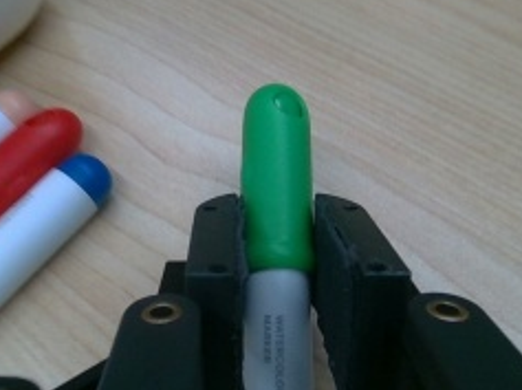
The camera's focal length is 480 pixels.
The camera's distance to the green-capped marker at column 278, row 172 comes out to 0.10 meters.
